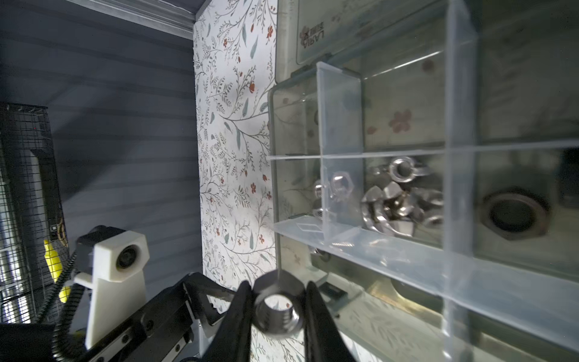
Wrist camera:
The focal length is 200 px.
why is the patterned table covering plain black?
It isn't, it's white with a floral print.
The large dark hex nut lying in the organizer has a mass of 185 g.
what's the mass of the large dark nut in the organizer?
Its mass is 185 g.
Tell me the distance between pixel (241, 114) and the silver hex nut located at (277, 311).
310 mm.
From this vantage point, how far off is the silver hex nut located at (277, 311)?
94 mm.
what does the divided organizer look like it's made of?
It looks like clear plastic.
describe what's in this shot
A gripper holds a hex nut next to a compartment box of metal hardware on a patterned surface, with grey horizontal panels and other equipment off to the left.
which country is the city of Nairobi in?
Kenya
